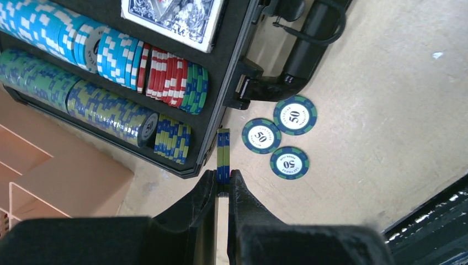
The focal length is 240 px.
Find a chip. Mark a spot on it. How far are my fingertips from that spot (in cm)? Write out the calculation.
Where the fingertips would meet: pixel (225, 175), depth ~ 14.8 cm
Chip: pixel (290, 164), depth ~ 24.6 cm
Forward = object depth - fingertip depth = 24.6 - 14.8 = 9.8 cm
Right of the fingertips ~ 6.2 cm
Down from the fingertips ~ 0.6 cm
Distance = sqrt(forward**2 + right**2 + down**2) = sqrt(9.8**2 + 6.2**2 + 0.6**2) = 11.6 cm
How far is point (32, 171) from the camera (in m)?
0.250
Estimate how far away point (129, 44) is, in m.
0.167
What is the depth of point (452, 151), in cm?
20.4
